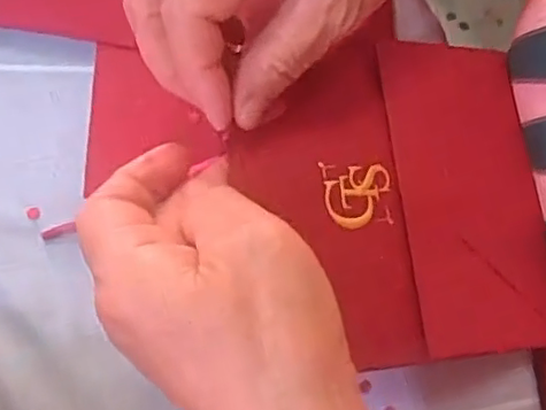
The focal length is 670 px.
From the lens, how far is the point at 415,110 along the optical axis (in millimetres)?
282

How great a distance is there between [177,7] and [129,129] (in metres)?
0.101

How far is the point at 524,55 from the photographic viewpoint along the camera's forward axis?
283 mm

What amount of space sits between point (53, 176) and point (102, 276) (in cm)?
13.1

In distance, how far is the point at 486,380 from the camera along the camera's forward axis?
270 mm

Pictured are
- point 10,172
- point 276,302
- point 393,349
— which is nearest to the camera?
point 276,302

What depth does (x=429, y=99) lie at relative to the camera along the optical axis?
0.935ft

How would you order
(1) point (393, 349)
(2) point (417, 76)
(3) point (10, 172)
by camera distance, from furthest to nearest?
(3) point (10, 172) > (2) point (417, 76) > (1) point (393, 349)

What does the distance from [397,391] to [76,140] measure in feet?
0.602

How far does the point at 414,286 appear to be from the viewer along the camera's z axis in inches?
10.36

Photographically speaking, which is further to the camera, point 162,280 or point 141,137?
point 141,137

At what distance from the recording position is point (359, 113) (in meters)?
0.275

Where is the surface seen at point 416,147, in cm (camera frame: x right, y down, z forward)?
(6.1, -2.4, 27.9)

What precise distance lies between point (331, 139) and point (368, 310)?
0.229 feet

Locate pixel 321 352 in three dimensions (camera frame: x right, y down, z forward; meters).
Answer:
(0.013, 0.040, 0.179)

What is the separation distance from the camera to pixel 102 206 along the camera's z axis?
0.732 feet

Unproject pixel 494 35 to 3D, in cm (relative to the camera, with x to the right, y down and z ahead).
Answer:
(44.0, -33.8, 129.3)

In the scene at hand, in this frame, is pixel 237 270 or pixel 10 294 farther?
pixel 10 294

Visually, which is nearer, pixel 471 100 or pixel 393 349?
pixel 393 349

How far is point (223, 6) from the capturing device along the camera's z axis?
0.224 m

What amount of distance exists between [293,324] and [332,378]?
0.72 inches

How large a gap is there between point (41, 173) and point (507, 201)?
20.9 centimetres

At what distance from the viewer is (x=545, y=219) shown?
0.275 m
